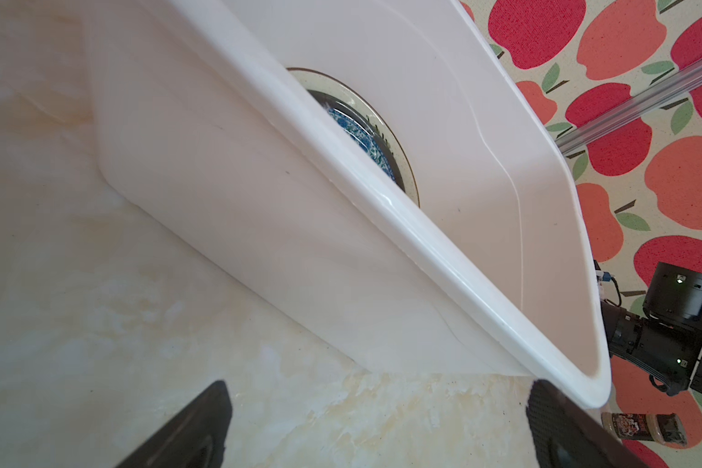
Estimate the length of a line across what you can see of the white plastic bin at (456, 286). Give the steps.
True span ≈ 36.7 cm
Edge pixels: (105, 178), (571, 178)
Apparent span = 571 - 105 = 466 px
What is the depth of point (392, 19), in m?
0.269
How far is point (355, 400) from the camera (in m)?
0.261
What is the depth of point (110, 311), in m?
0.181
